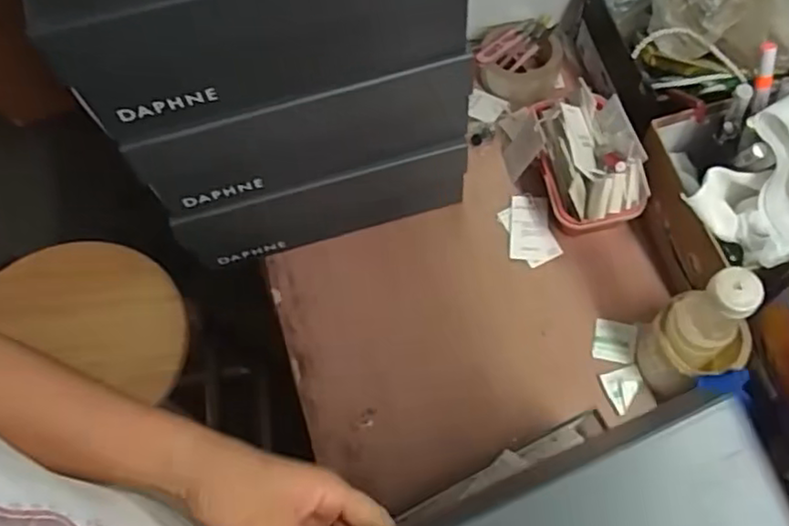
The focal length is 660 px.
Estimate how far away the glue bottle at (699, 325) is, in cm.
61.5
